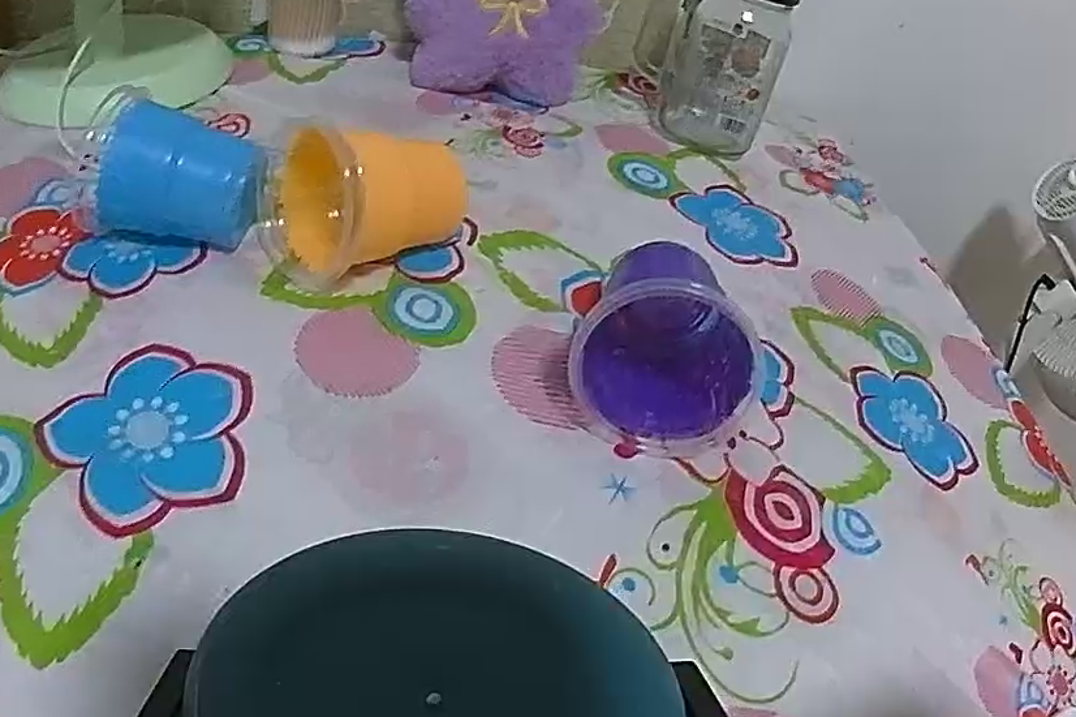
Input: Turning the photo upside down by spinning it 180 degrees, on which side would the orange cup at (x=358, y=197) appear, right or left?
Options: right | left
Output: right
Input: Which of the purple cup at (x=663, y=356) or the orange cup at (x=358, y=197) does not have the other one to its right, from the camera's view?
Options: the orange cup | the purple cup
Output: the purple cup
